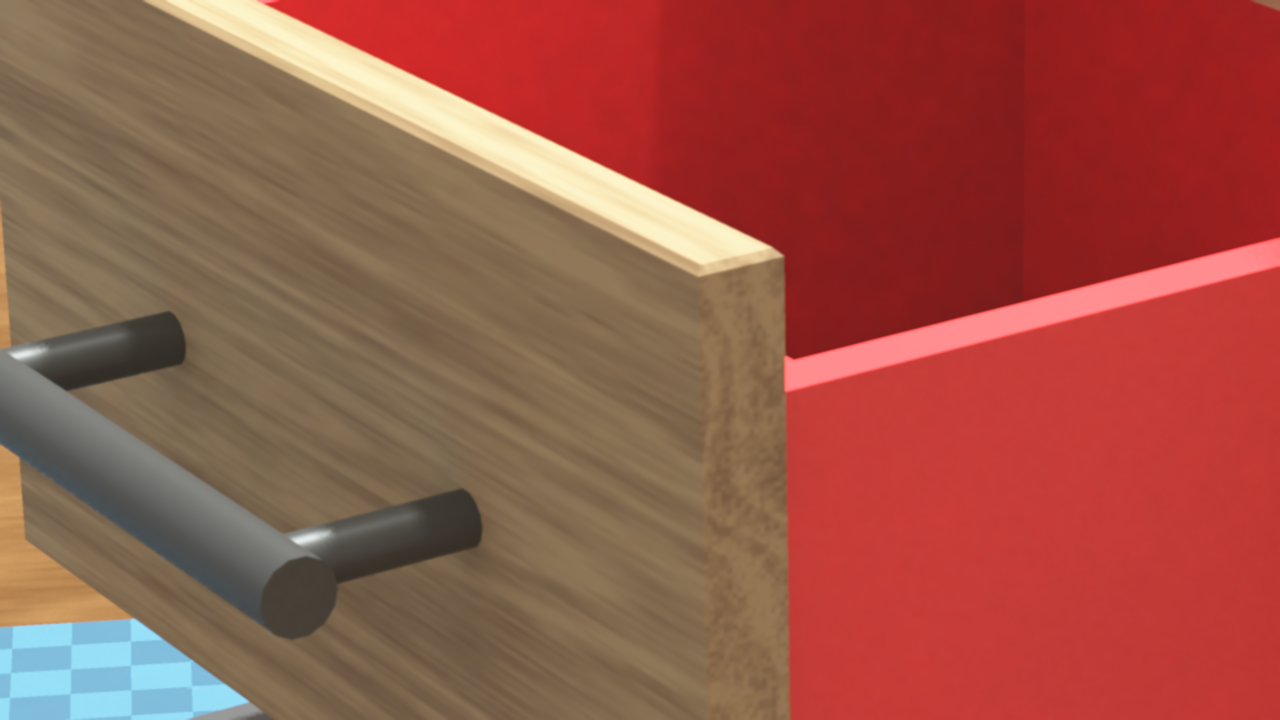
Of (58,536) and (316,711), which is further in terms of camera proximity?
(58,536)

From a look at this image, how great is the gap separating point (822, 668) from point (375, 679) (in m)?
0.09

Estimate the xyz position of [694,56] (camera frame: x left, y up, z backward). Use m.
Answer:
(-0.009, 0.049, -0.774)

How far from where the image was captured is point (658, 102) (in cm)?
77.3

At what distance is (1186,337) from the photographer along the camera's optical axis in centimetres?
60.2

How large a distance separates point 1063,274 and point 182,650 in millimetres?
188

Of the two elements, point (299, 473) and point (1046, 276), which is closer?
point (299, 473)

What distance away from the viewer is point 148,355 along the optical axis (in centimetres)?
67.5

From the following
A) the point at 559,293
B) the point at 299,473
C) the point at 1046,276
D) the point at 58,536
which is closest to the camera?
the point at 559,293

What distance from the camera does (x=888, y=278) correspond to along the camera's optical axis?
80.9 cm

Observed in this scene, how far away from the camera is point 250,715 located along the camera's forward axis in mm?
768

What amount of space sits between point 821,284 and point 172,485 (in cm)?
20.9

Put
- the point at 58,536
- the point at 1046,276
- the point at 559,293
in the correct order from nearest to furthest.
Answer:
1. the point at 559,293
2. the point at 58,536
3. the point at 1046,276

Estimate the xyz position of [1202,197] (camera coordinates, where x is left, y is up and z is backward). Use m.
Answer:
(-0.091, 0.026, -0.777)

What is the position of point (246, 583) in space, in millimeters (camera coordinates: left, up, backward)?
(49, -28, -594)

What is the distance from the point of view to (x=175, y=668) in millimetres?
1022

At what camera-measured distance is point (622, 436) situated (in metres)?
0.58

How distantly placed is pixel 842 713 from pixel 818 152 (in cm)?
21.9

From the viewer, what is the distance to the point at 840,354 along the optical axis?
58.1 centimetres

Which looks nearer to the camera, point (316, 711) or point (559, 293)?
point (559, 293)

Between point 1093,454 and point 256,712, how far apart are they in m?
0.21

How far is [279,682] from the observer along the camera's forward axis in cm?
67.5

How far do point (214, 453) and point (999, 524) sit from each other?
0.440ft
